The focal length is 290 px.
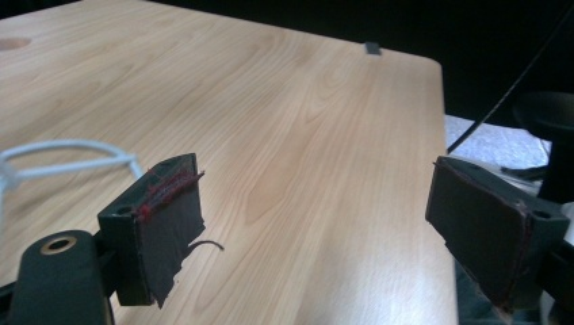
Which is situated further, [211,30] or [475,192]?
[211,30]

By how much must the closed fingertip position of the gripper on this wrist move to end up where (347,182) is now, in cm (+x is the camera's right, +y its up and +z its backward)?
(3.6, -0.7, -11.2)

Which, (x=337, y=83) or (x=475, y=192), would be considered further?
(x=337, y=83)

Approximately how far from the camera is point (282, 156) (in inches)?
9.50

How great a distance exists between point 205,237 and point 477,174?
5.82 inches

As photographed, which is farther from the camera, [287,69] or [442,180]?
[287,69]

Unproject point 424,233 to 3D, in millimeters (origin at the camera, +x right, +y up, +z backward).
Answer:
(92, -47, -195)

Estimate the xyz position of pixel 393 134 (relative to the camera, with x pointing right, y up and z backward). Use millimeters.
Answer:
(100, 27, -278)

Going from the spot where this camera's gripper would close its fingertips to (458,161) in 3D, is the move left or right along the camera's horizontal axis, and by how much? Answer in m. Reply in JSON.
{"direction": "right", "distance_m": 0.044}

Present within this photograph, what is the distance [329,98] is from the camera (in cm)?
31.9

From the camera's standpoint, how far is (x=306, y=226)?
0.629ft

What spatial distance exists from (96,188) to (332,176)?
168mm

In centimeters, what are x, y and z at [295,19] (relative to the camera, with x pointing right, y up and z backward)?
(3.6, 60.3, -123.2)

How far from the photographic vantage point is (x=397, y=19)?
1.069 m

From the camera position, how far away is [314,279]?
16.5 centimetres

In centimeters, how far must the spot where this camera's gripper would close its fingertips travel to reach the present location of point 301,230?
8.4

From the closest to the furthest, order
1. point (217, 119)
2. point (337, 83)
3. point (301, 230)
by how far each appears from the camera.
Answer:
point (301, 230)
point (217, 119)
point (337, 83)

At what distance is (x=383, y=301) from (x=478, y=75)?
3.873ft

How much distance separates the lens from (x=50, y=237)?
6.4cm

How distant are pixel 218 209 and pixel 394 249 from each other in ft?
0.382

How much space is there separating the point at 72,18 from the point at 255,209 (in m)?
0.463

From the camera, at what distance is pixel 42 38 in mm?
377

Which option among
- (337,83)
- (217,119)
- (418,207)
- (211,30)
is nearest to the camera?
(418,207)

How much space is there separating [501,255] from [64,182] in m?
0.244

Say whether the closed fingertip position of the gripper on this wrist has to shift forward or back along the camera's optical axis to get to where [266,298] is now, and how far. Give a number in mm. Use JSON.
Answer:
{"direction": "forward", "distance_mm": 42}

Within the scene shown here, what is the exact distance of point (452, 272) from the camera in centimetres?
17.6

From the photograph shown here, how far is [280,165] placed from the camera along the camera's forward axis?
233 mm
